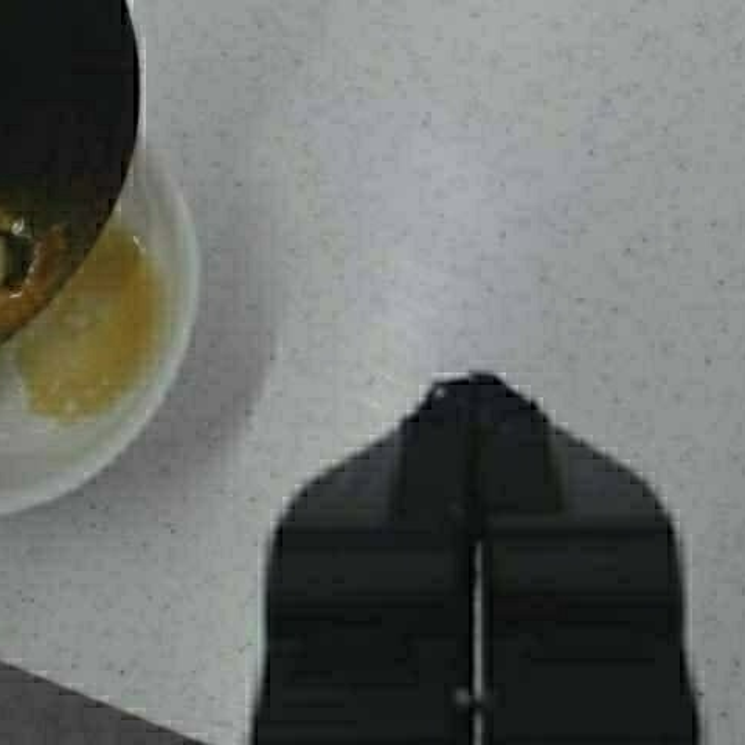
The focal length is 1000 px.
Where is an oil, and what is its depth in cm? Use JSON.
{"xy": [84, 353], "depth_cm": 35.7}
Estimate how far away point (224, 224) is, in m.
0.379
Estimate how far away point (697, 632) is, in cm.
33.1
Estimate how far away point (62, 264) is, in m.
0.329
